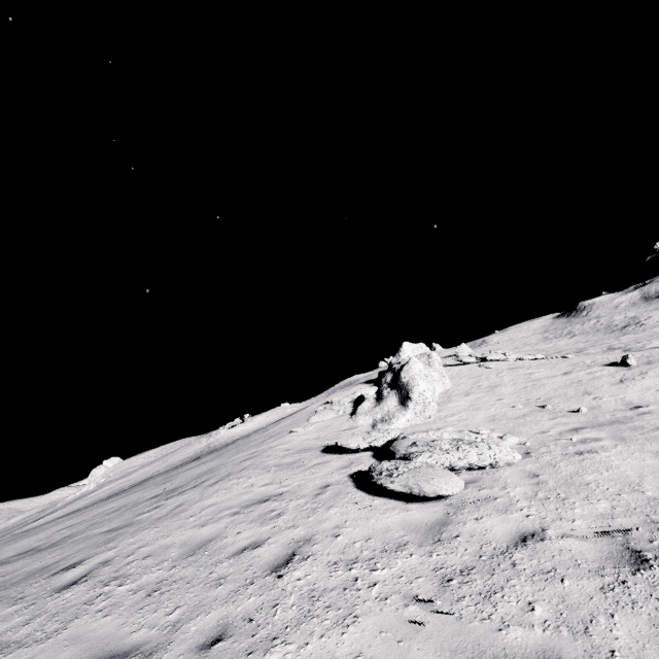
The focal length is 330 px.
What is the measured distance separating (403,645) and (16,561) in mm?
10691

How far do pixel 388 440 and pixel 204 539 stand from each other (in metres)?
5.32

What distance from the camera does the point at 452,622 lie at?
122 inches

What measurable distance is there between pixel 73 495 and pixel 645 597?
65.6 metres

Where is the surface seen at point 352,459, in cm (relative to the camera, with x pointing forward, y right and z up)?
(918, 65, -363)

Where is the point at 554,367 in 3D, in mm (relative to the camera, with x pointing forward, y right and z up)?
(18219, 12440, -2078)

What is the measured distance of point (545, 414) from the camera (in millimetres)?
11359

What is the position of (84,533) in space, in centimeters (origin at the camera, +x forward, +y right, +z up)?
(917, -681, -569)

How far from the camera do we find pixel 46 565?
23.6 feet

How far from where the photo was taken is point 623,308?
6975 cm

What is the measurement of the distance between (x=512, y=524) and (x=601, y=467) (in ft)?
9.51

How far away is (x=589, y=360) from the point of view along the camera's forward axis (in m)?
18.2

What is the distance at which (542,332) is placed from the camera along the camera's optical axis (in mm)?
71500

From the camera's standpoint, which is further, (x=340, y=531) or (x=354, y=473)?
(x=354, y=473)

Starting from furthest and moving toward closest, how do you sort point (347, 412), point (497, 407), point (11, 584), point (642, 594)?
point (347, 412) → point (497, 407) → point (11, 584) → point (642, 594)

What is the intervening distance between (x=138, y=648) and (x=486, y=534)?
14.6 feet

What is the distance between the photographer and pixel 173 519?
751cm

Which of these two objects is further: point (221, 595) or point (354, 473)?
point (354, 473)

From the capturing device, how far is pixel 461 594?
347 centimetres

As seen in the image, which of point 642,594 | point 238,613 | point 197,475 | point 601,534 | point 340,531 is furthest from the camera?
point 197,475

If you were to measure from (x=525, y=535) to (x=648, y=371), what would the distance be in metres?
14.2

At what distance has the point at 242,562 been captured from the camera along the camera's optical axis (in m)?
5.01

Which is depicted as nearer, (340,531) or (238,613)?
(238,613)
